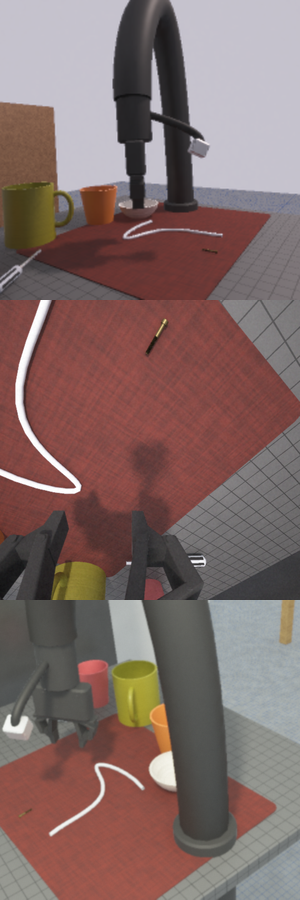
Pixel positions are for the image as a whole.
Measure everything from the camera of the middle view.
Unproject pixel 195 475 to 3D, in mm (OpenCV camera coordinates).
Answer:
(49, 28, 198)

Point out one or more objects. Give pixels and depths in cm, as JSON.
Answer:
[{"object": "bolt", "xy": [158, 334], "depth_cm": 12.4}]

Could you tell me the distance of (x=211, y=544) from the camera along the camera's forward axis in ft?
0.885

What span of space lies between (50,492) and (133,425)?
115 millimetres

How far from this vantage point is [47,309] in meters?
0.106

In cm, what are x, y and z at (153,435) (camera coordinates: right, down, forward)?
(0.2, -1.4, 16.5)

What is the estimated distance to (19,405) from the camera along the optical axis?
126 millimetres

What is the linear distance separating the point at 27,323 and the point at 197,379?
0.428 ft

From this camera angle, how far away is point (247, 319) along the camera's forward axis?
13.7 centimetres

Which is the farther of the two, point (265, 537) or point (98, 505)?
point (265, 537)

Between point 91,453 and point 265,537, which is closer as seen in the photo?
point 91,453

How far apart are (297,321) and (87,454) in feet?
0.652

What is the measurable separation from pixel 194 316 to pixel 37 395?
0.131 meters

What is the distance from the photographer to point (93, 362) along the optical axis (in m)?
0.127

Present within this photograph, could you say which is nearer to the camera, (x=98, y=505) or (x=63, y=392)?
(x=63, y=392)

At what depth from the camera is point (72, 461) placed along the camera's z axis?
16.3 cm

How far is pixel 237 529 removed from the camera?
262 millimetres

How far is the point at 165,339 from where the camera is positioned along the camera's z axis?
13.0 centimetres
